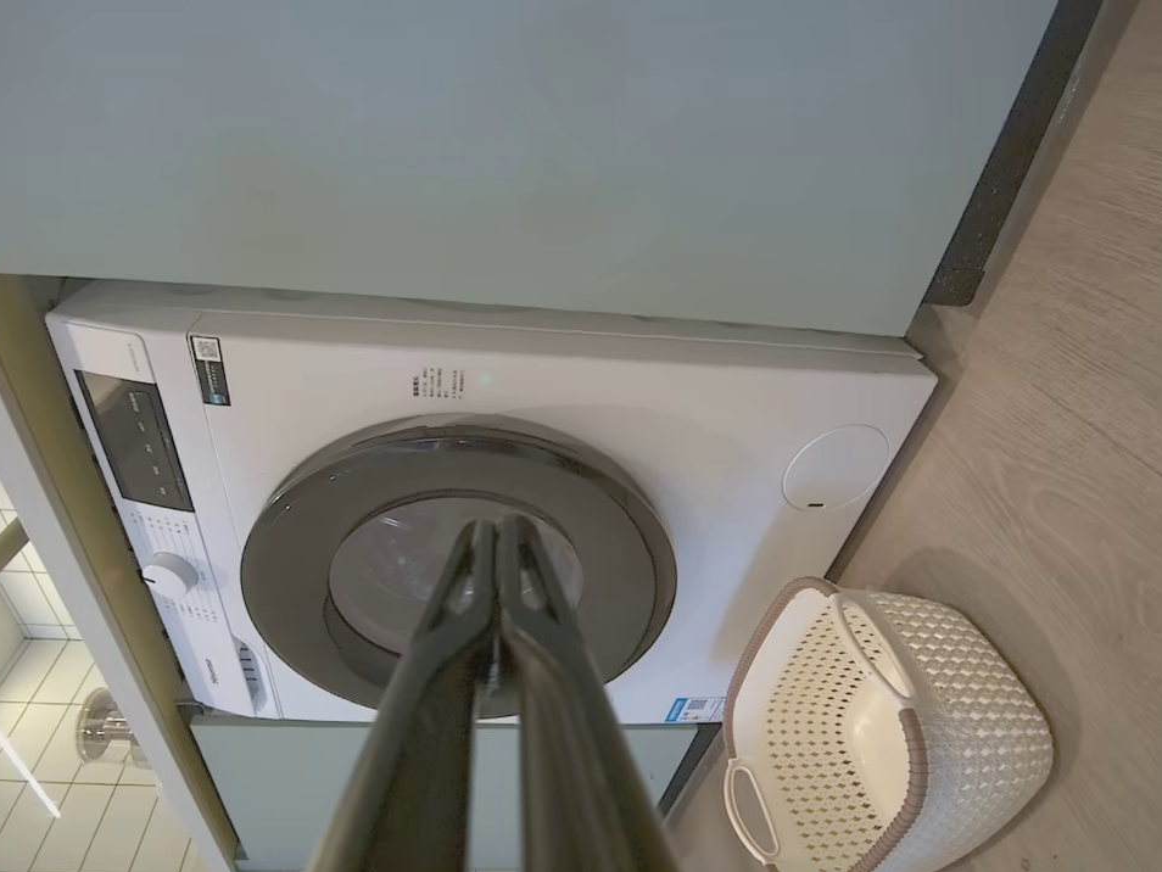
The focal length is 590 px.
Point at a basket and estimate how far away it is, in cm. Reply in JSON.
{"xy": [914, 698], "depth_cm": 43.1}
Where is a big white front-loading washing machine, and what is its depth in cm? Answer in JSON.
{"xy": [318, 424], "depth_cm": 56.0}
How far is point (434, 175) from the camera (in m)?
0.45
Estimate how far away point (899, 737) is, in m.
0.64
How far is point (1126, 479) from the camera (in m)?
0.42
